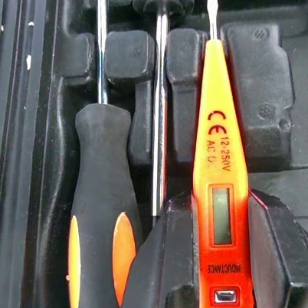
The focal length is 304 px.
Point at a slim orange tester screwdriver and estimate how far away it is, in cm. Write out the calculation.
Position in the image: (214, 146)
Endpoints: (192, 194), (248, 191)
Size in the image = sqrt((248 - 192)**2 + (194 - 191)**2) = 56 px
Physical size ~ 1.7 cm
Distance from the camera = focal length * physical size / size in the image = 304 * 1.7 / 56 = 9.2 cm
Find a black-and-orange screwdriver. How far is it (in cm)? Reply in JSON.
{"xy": [100, 254], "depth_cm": 9.1}
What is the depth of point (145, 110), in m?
0.11
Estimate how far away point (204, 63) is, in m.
0.10
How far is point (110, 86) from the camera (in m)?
0.11
